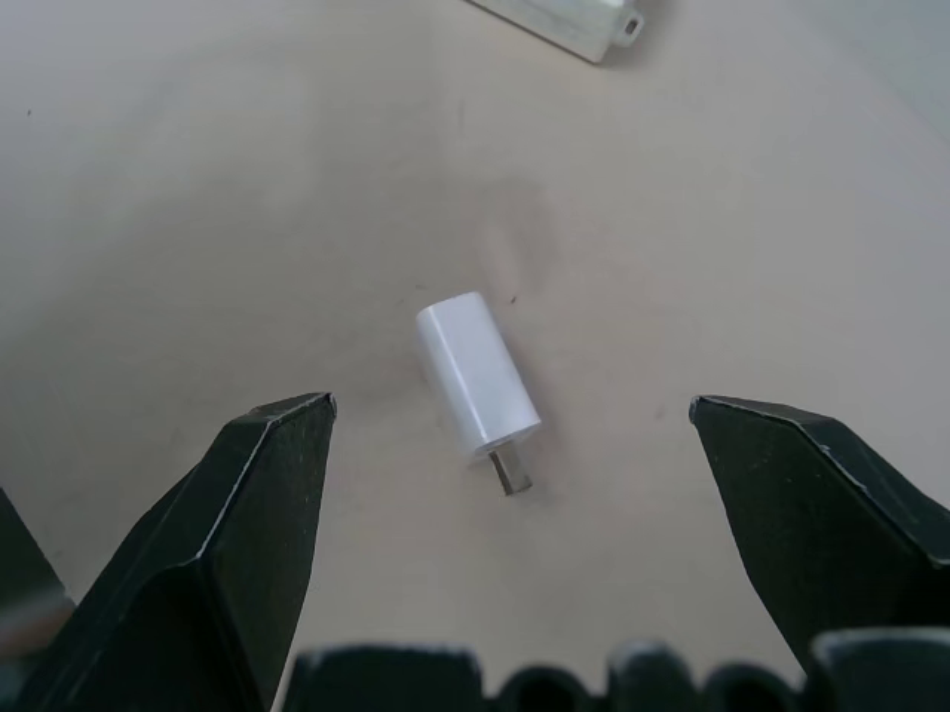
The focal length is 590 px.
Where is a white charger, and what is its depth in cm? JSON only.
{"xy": [475, 376], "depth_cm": 16.7}
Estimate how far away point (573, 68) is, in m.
0.262
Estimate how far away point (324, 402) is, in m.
0.102
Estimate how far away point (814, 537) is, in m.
0.071
